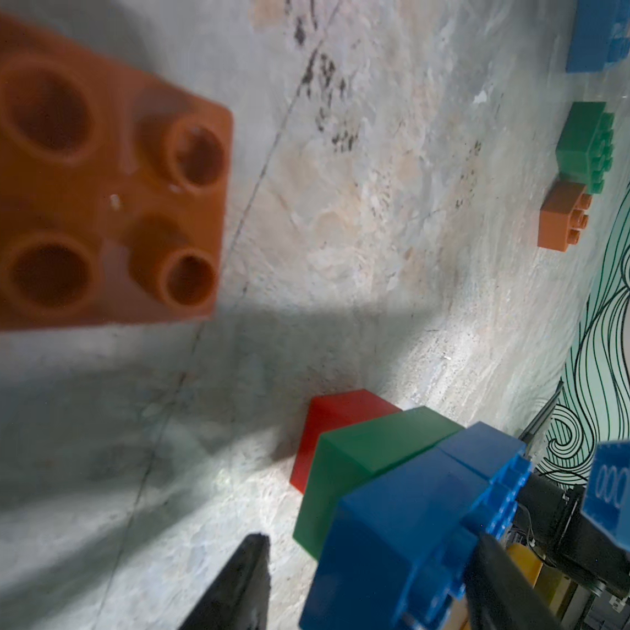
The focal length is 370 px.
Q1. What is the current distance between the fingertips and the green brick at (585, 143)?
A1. 0.262 metres.

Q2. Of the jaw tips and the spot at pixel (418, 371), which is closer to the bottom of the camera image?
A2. The jaw tips.

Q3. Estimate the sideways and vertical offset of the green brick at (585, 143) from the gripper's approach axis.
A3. Right 0.143 metres, up 0.085 metres.

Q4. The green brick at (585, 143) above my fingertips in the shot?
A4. Yes.

